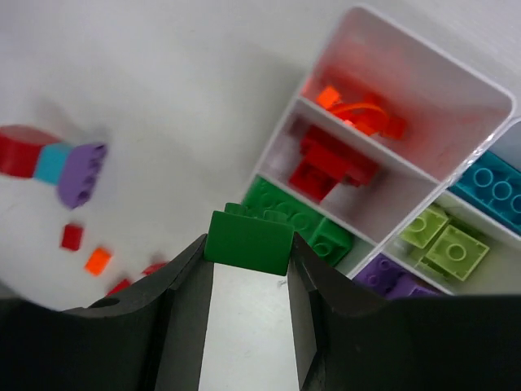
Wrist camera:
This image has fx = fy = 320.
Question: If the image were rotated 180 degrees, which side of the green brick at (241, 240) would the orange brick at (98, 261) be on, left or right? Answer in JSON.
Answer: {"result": "right"}

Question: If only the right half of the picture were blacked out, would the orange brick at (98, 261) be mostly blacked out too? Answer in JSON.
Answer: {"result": "no"}

